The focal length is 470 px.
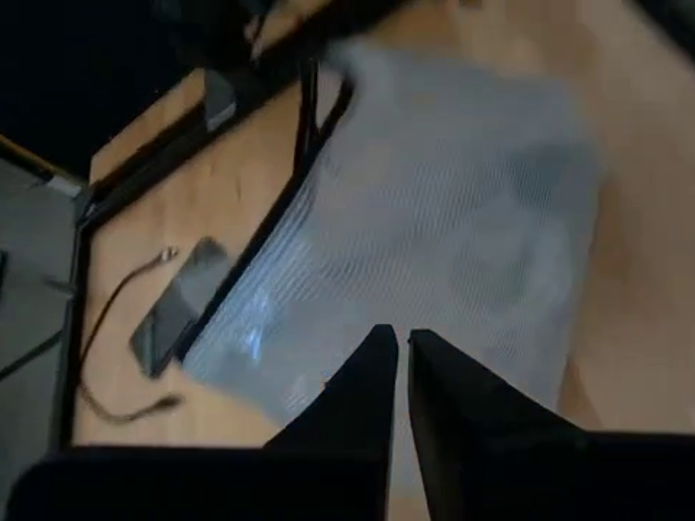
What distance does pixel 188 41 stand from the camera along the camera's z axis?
50.8 cm

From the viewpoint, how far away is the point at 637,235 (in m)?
0.313

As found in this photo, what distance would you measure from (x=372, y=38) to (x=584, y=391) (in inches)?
17.29

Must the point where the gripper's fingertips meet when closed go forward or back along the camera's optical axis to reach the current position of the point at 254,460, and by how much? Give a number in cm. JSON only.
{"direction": "back", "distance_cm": 7.5}

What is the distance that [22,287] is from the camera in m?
2.963

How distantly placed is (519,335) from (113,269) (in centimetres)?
56.2

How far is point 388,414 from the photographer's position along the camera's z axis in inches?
2.57

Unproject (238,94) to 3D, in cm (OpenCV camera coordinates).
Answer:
(-13.9, -21.1, 59.7)

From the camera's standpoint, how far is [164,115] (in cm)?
72.5

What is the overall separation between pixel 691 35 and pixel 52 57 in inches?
52.45

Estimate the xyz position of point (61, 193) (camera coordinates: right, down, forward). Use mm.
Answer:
(-1960, -461, 3190)

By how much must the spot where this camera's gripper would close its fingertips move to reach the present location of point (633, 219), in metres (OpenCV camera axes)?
(0.185, -0.048, 0.209)

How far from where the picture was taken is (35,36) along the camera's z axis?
1114 millimetres

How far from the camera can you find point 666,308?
288mm

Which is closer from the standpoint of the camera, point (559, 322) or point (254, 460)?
point (254, 460)

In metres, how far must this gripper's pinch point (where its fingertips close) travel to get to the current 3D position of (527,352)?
0.241

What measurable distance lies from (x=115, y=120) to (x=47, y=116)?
18.2 centimetres

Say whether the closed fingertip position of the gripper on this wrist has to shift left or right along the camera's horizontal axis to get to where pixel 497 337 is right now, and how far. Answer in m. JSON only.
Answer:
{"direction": "right", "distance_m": 0.094}

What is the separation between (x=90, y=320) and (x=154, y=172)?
0.738 ft

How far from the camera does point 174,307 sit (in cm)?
54.3

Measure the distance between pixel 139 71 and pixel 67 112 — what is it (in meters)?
0.277

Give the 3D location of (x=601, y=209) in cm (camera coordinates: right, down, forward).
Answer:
(18.0, -3.6, 33.2)

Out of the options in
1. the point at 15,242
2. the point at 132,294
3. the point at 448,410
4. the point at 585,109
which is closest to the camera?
the point at 448,410

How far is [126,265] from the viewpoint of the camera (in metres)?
0.645

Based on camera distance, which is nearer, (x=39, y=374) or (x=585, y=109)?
(x=585, y=109)

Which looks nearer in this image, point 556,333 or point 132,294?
point 556,333

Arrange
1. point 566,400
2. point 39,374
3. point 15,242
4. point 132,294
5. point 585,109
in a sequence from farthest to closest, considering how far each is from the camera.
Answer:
point 15,242, point 39,374, point 132,294, point 585,109, point 566,400
